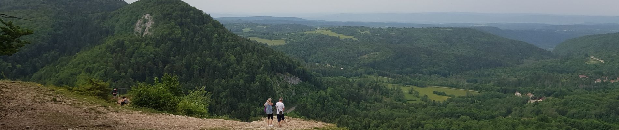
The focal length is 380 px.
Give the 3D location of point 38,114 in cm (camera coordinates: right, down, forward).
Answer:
(-1881, 343, 2611)

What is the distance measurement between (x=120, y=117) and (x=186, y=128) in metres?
5.92

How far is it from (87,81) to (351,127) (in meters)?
46.2

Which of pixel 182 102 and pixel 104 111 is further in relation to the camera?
pixel 182 102

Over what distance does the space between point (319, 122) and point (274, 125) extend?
29.8ft

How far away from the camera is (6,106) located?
26281 mm

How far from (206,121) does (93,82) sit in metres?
14.2

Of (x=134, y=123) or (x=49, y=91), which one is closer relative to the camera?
(x=134, y=123)

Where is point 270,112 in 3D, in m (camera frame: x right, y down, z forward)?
(-2.91, 3.56, 27.83)

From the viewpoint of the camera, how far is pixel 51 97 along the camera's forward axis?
31250mm

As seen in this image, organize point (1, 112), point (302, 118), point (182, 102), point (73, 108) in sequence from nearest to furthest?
point (1, 112)
point (73, 108)
point (182, 102)
point (302, 118)

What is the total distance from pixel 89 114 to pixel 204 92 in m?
34.1

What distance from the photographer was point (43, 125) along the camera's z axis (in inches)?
940

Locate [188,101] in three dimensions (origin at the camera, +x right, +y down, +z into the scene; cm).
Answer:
(-1377, 421, 4272)

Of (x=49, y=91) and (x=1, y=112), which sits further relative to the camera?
(x=49, y=91)

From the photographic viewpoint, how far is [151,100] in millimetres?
34219

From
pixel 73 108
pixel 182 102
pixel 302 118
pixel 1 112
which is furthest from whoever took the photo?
pixel 302 118

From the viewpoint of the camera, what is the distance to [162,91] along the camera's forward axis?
35.5m

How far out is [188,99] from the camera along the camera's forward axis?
46688mm

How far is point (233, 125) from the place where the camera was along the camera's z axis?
28.9m

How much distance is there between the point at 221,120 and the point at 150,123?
6004 millimetres

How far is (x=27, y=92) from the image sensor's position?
31.2m

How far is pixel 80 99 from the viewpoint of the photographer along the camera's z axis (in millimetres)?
32719
